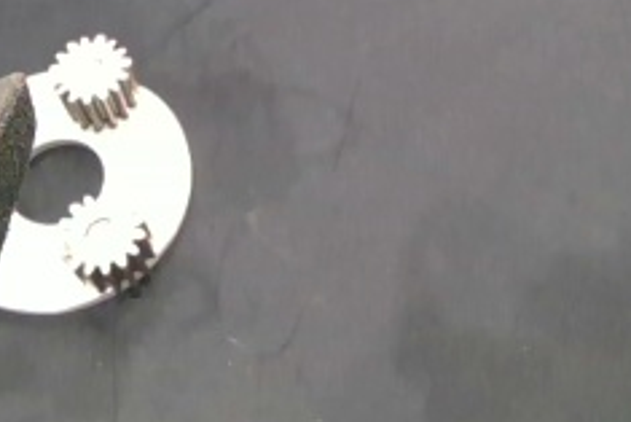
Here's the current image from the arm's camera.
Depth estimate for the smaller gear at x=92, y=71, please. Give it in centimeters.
43.2cm

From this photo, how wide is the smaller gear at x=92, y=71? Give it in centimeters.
3.7cm

